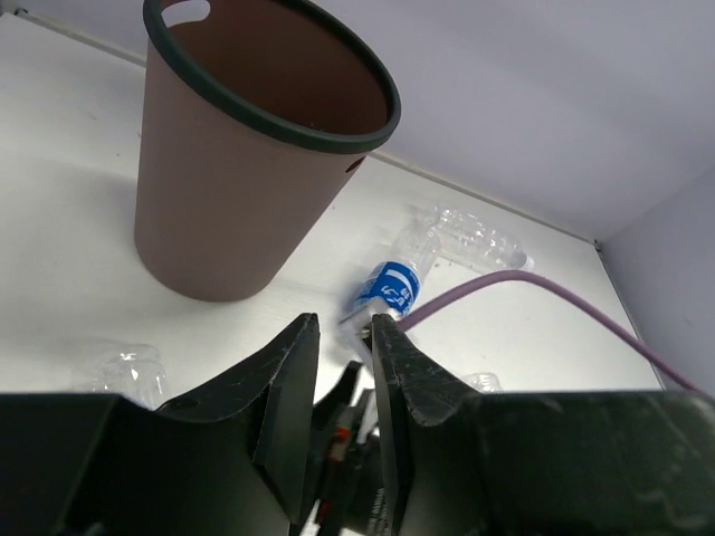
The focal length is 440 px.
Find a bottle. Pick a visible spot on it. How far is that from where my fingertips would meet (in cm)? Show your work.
Where the fingertips would meet: at (343, 322), depth ≈ 14.9 cm
Bottle: at (473, 245), depth ≈ 70.7 cm
Forward = object depth − fingertip depth = 70.7 − 14.9 = 55.8 cm
Right of the fingertips ≈ 18.8 cm
Down from the fingertips ≈ -6.4 cm
Straight-line distance = √(forward² + right² + down²) = √(55.8² + 18.8² + (-6.4)²) = 59.2 cm
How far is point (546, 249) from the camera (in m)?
0.877
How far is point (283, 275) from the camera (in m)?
0.512
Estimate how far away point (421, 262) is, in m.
0.644
